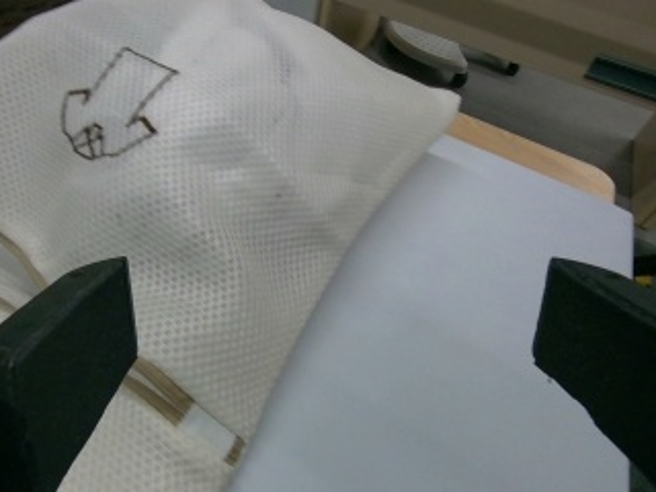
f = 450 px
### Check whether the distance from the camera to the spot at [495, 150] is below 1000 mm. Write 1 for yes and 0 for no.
1

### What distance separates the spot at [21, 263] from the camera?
225 mm.

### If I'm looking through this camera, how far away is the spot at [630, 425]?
76 mm.

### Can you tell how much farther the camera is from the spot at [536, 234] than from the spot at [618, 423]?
260 mm.

